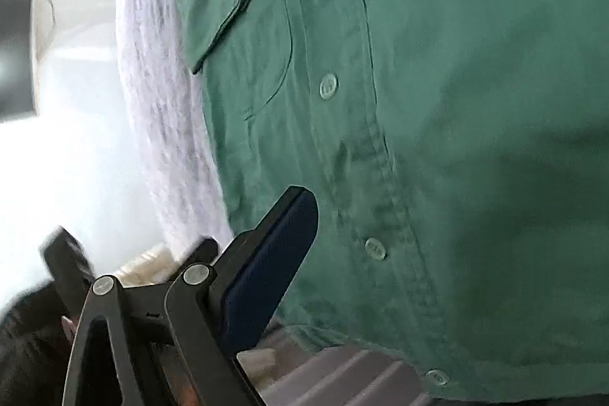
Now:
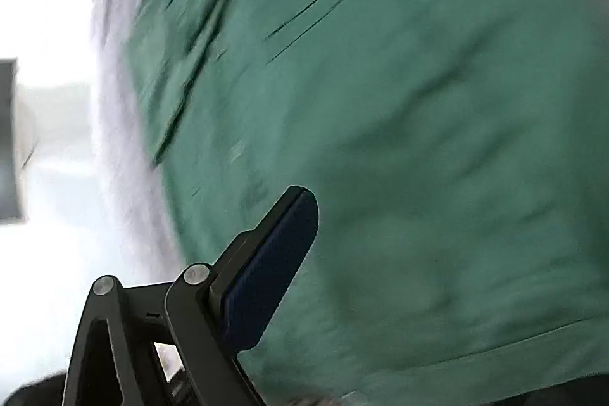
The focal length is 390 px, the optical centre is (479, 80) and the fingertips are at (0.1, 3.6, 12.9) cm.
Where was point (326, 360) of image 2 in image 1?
[414, 338]
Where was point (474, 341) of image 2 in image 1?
out of view
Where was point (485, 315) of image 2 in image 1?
out of view
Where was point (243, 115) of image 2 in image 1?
[343, 41]
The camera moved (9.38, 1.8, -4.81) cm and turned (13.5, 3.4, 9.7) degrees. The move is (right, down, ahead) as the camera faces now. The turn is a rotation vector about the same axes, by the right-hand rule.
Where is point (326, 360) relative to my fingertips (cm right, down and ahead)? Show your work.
In image 1: (414, 338)
Lens distortion: too large to triangulate
Estimated depth: about 22.3 cm
Right of the camera: about -11.7 cm
Down from the camera: about 21.3 cm
Offset = (right, down, depth) - fingertips = (-11.7, 21.3, 22.3) - (0.1, 3.6, 12.9) = (-11.8, 17.7, 9.4) cm
Between the fingers? no
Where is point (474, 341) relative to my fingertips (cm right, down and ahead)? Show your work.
In image 1: out of view, so can't triangulate
Estimated depth: about 17.0 cm
Right of the camera: about -0.2 cm
Down from the camera: about 13.6 cm
Offset = (right, down, depth) - fingertips = (-0.2, 13.6, 17.0) - (0.1, 3.6, 12.9) = (-0.3, 10.0, 4.1) cm
Between the fingers? no
